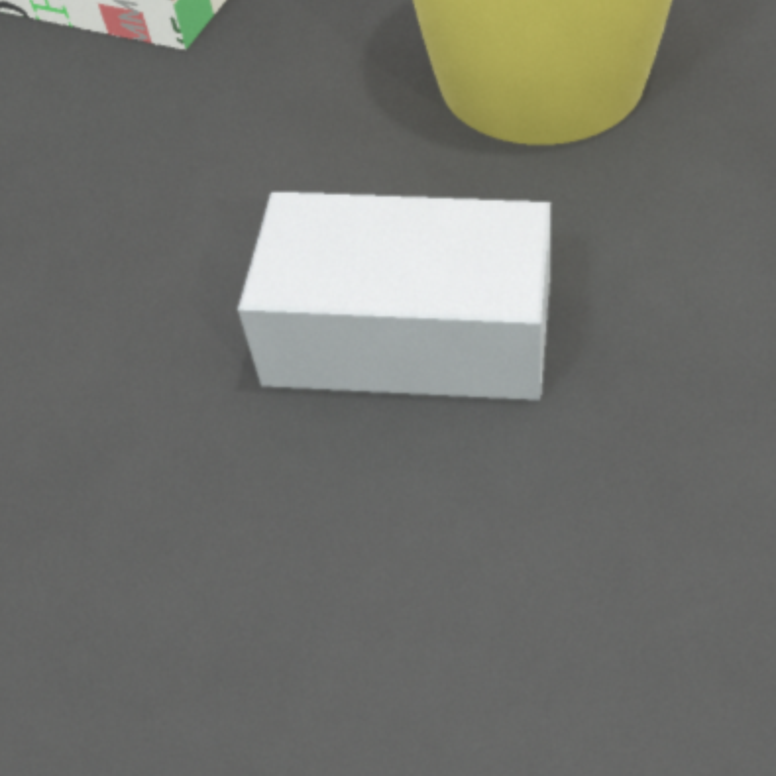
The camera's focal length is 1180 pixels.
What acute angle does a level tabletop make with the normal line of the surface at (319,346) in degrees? 0°
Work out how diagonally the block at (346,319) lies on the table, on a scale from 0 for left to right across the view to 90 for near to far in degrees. 8°
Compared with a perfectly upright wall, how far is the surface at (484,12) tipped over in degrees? 5°
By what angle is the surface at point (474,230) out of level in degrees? 0°
